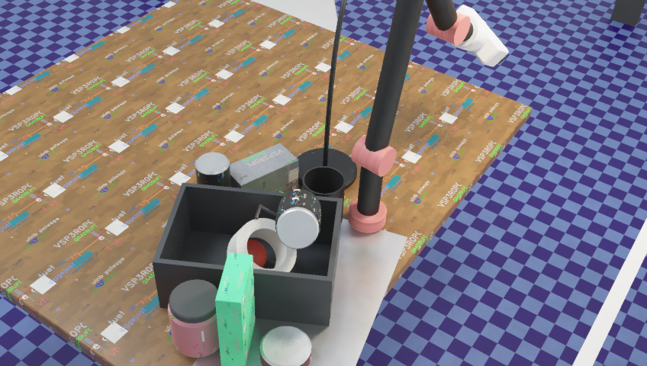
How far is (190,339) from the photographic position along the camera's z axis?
118.3 cm

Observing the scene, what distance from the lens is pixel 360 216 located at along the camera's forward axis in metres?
1.438

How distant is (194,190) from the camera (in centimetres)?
136.2

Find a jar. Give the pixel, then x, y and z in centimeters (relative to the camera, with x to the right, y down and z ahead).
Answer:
(194, 318), at (-20.3, 21.2, 115.3)

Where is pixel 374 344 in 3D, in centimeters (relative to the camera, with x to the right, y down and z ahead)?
(15.4, 48.9, 222.7)

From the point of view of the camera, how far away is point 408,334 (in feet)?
7.412

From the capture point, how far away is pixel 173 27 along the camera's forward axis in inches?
79.12

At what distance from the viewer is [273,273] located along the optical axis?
1.208m

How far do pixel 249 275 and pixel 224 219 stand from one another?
268 millimetres

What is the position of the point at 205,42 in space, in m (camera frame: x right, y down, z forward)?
(-0.314, -0.375, 1.960)

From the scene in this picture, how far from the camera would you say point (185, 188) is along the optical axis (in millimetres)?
1352

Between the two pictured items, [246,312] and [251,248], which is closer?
[246,312]

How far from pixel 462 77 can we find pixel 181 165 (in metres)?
2.034

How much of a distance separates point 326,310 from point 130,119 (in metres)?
0.731

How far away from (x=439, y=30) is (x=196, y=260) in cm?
62.5

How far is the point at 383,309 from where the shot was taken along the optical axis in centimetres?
232.8

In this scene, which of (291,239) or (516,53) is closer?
(291,239)

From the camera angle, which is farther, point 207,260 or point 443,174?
point 443,174
